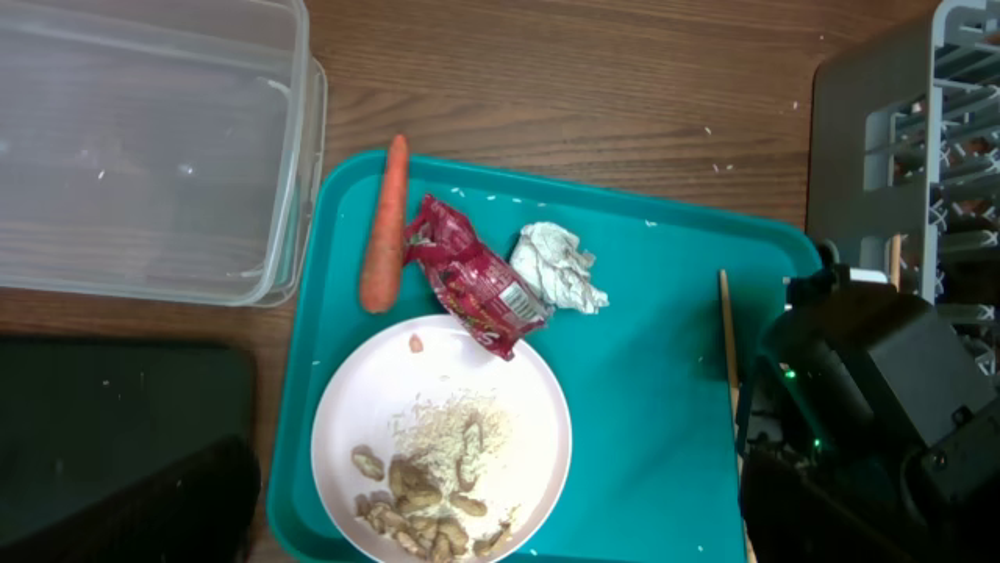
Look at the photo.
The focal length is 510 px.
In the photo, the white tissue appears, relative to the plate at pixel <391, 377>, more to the right.
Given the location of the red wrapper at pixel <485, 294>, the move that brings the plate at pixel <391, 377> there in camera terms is 6.9 centimetres to the right, 6.1 centimetres up and 0.3 centimetres back.
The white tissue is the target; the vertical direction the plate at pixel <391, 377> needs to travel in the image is up.
